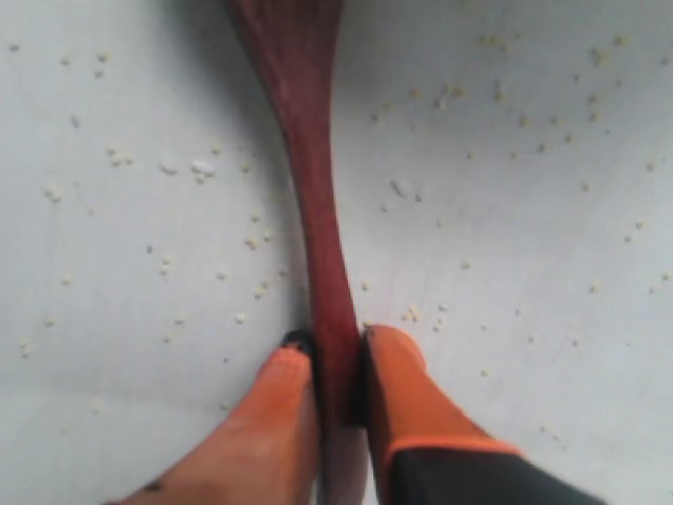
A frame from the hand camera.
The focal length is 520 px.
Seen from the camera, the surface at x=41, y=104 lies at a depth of 4 in.
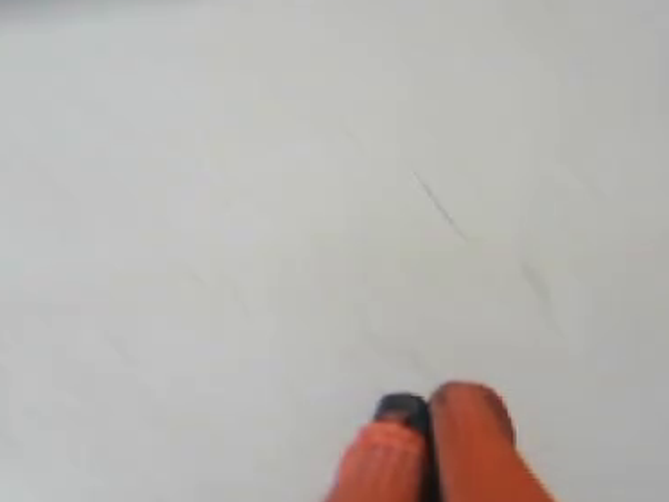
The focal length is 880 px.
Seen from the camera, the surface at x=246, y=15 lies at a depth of 19 in.
